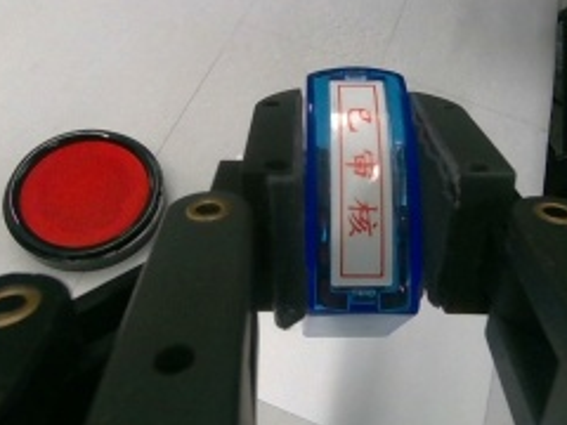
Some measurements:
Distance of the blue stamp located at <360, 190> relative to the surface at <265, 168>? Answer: about 21 millimetres
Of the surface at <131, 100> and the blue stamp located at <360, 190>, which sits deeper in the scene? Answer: the surface at <131, 100>
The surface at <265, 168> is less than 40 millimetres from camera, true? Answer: no
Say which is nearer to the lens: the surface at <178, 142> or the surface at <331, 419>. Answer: the surface at <331, 419>
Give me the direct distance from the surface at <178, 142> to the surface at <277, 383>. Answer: about 131 millimetres
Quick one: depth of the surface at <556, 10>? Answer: about 347 millimetres
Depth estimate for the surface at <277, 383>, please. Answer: about 217 millimetres
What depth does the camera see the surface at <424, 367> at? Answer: about 224 millimetres
